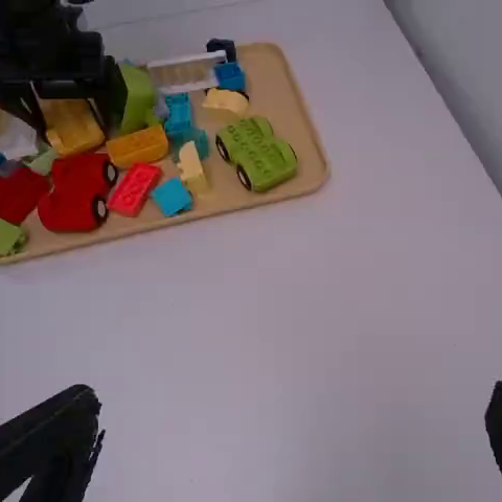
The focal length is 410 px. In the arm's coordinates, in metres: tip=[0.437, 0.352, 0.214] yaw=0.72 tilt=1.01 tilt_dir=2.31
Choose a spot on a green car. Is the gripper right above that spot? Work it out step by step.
Green car: pixel (260, 157)
Spot straight below the gripper: (306, 477)
Gap right in the picture ≈ -0.042 m
Gap up in the picture ≈ 0.298 m
Picture right, in the arm's axes = (cos(yaw), sin(yaw)) = (cos(0.72), sin(0.72)) = (0.752, 0.659)
Picture up, in the arm's axes = (-sin(yaw), cos(yaw)) = (-0.659, 0.752)
Move = gap right · picture right + gap up · picture up = -0.042 · (0.752, 0.659) + 0.298 · (-0.659, 0.752) = (-0.228, 0.196) m
Goal = tip + move = (0.437, 0.352) + (-0.228, 0.196) = (0.209, 0.548) m
Length of the move = √((-0.228)² + 0.196²) = 0.301 m
Lined up (within 0.02 m)? 0.301 ≥ 0.02, so no
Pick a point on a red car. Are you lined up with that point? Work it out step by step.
Red car: pixel (72, 200)
Spot straight below the gripper: (306, 477)
Gap right in the picture ≈ -0.232 m
Gap up in the picture ≈ 0.247 m
Picture right, in the arm's axes = (cos(yaw), sin(yaw)) = (cos(0.72), sin(0.72)) = (0.752, 0.659)
Picture up, in the arm's axes = (-sin(yaw), cos(yaw)) = (-0.659, 0.752)
Move = gap right · picture right + gap up · picture up = -0.232 · (0.752, 0.659) + 0.247 · (-0.659, 0.752) = (-0.337, 0.033) m
Goal = tip + move = (0.437, 0.352) + (-0.337, 0.033) = (0.100, 0.385) m
Length of the move = √((-0.337)² + 0.033²) = 0.339 m
Lined up (within 0.02 m)? 0.339 ≥ 0.02, so no
